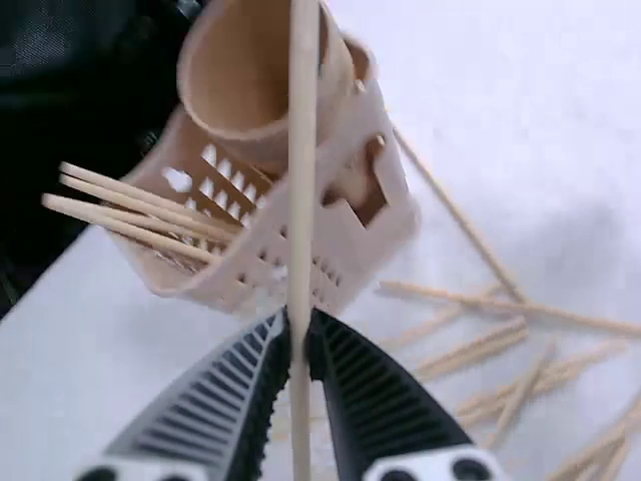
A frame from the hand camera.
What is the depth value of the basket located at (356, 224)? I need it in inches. About 10.3 in.
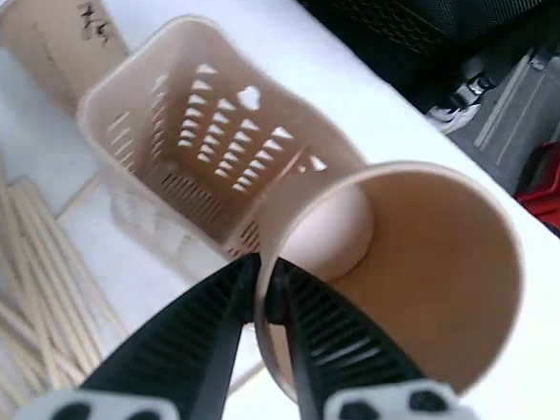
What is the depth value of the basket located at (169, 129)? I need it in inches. About 10.1 in.
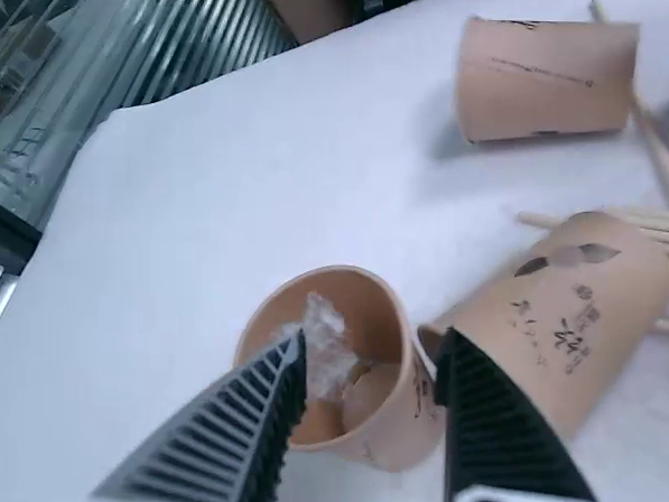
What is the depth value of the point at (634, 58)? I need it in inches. About 9.6 in.
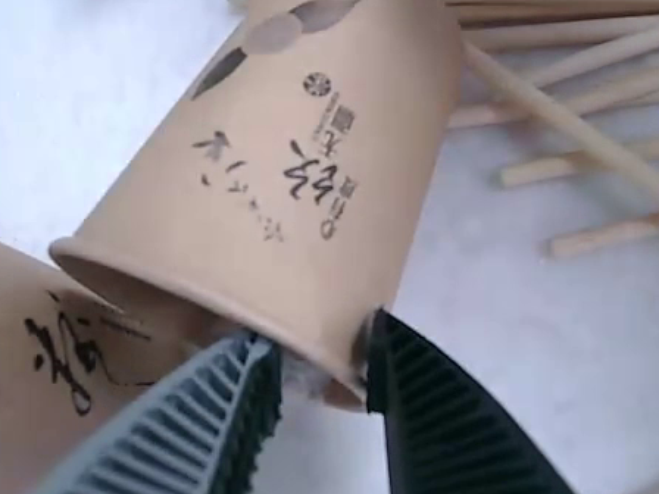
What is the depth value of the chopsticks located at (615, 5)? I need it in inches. About 6.2 in.
